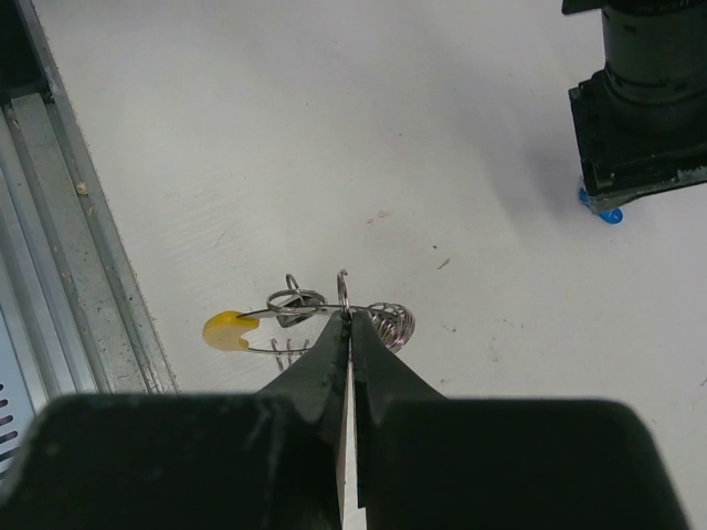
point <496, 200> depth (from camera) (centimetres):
39.6
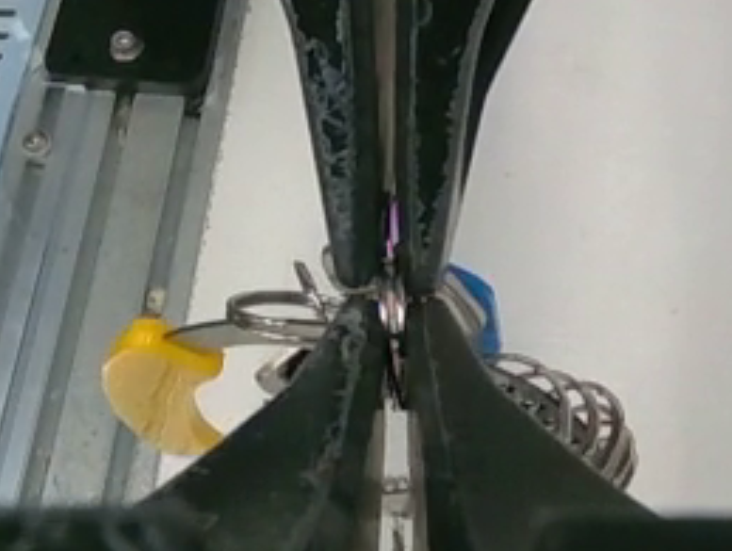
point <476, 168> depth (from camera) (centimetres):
44.3
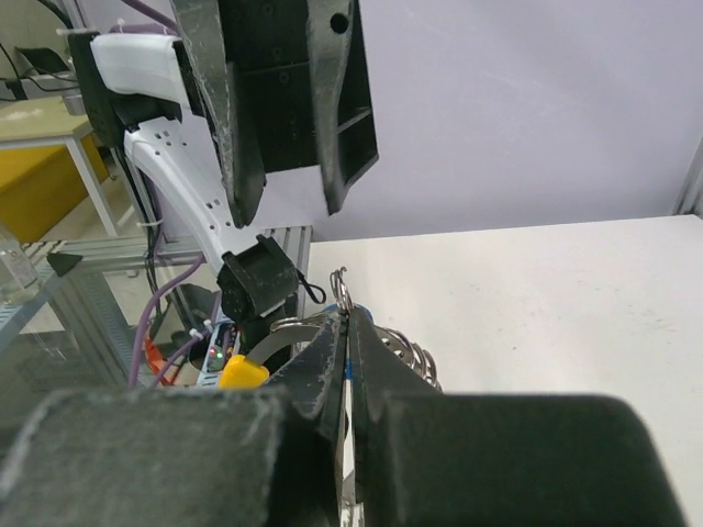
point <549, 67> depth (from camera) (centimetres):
67.5
